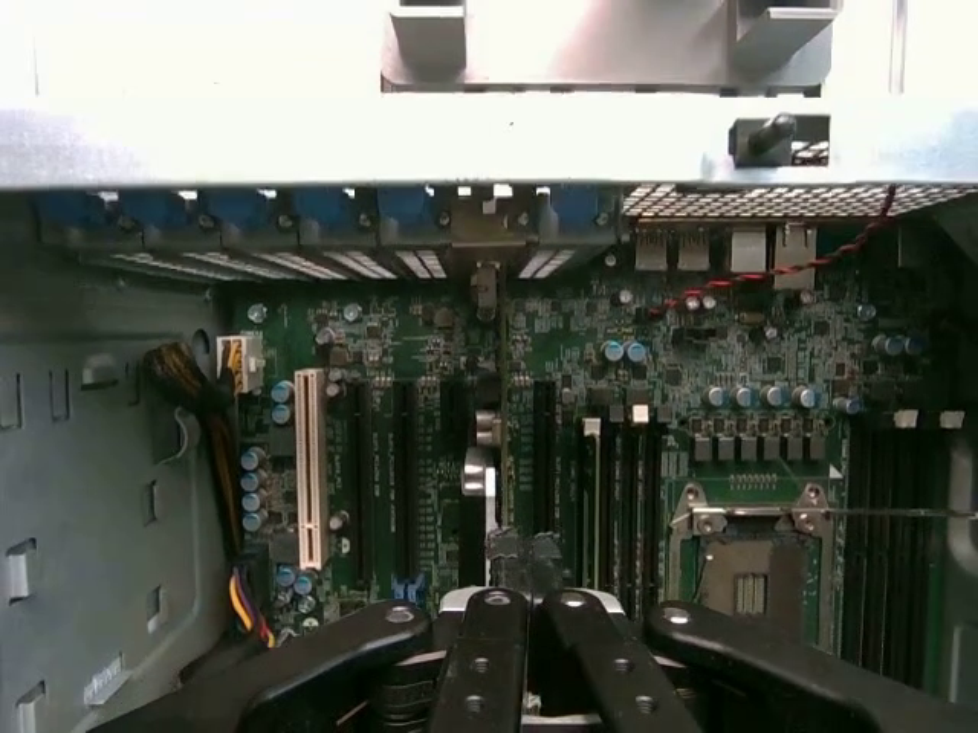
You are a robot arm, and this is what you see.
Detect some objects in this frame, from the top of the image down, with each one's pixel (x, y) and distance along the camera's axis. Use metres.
- red wire: [882, 219]; 0.234 m
- black cable bundle: [171, 368]; 0.195 m
- green motherboard: [627, 426]; 0.262 m

